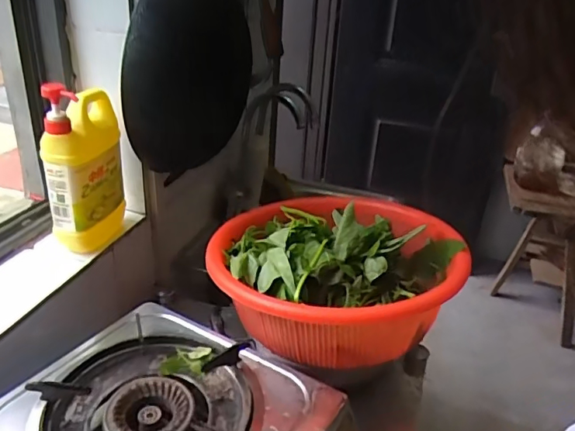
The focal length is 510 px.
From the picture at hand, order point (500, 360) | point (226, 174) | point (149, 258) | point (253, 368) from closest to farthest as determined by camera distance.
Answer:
point (253, 368), point (149, 258), point (226, 174), point (500, 360)

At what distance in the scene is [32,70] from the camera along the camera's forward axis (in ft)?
2.654

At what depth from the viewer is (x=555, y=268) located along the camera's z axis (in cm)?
212.4

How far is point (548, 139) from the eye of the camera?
6.568 ft

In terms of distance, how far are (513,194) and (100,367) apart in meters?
1.810

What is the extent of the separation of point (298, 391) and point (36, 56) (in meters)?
0.649

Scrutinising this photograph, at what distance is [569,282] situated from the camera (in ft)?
6.682

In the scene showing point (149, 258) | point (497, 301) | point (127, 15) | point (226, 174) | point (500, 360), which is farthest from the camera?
point (497, 301)

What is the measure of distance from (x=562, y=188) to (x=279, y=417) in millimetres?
1905

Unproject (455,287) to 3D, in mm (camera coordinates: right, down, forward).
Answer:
(209, 90, 632)

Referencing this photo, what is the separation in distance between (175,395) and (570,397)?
1736 mm

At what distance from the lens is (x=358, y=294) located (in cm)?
71.7

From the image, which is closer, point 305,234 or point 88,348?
point 88,348

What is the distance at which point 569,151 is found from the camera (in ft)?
6.805

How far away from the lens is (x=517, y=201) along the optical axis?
1.947 m

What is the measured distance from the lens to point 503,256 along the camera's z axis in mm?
2483

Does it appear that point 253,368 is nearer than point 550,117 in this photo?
Yes

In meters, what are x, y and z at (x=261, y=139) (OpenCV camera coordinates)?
(-0.064, -0.184, 1.221)

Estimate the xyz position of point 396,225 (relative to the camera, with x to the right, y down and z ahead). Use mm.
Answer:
(182, 16, 849)

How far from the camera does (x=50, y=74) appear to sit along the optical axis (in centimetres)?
82.3

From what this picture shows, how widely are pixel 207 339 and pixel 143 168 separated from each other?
317 millimetres

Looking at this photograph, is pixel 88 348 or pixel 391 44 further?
pixel 391 44

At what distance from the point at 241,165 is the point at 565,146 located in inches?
57.46
